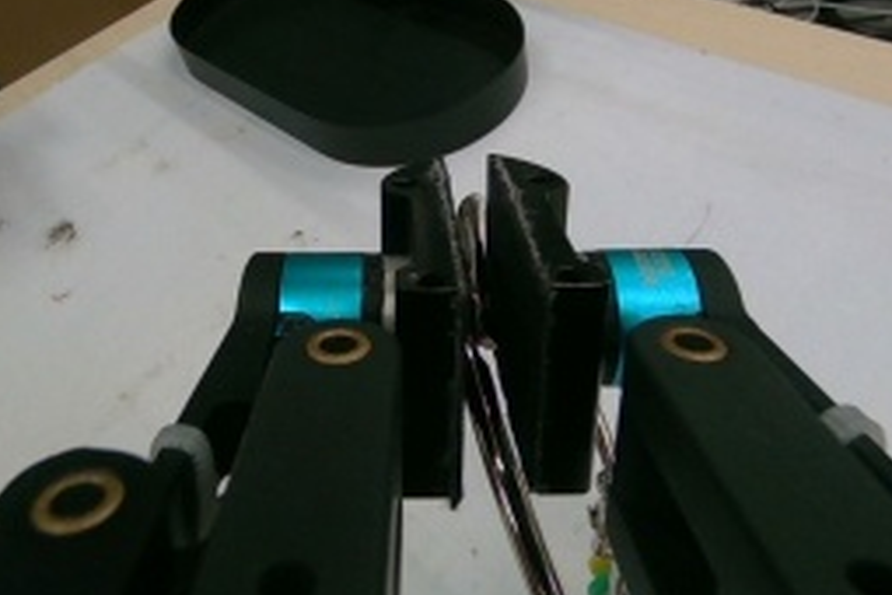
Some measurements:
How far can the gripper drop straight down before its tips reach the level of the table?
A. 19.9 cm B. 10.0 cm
A
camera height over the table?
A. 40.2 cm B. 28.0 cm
B
